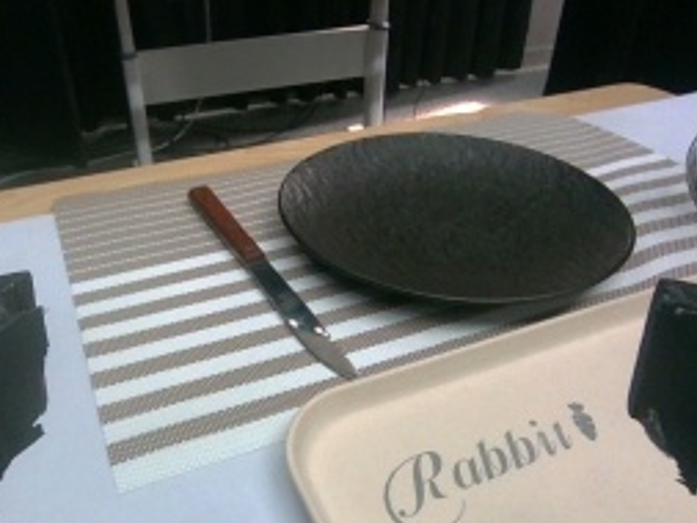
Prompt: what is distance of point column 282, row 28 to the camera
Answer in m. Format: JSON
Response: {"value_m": 2.10}

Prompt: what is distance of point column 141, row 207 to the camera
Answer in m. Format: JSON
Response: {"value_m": 0.40}

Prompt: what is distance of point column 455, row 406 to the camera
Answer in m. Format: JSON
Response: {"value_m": 0.26}

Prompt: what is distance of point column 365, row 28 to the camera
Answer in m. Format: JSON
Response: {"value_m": 1.82}

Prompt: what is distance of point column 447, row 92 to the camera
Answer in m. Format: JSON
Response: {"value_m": 2.55}

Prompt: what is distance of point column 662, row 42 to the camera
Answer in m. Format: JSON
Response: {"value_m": 1.47}

